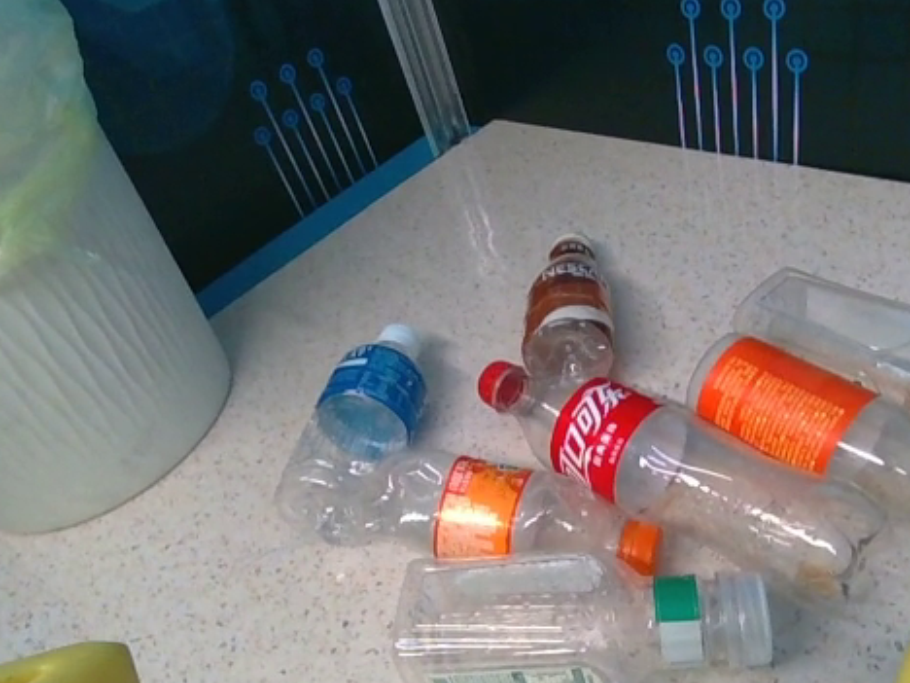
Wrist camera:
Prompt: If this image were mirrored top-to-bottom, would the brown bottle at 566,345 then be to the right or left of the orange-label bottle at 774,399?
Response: Left

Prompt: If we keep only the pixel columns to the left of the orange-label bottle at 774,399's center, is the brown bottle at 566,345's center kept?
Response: Yes

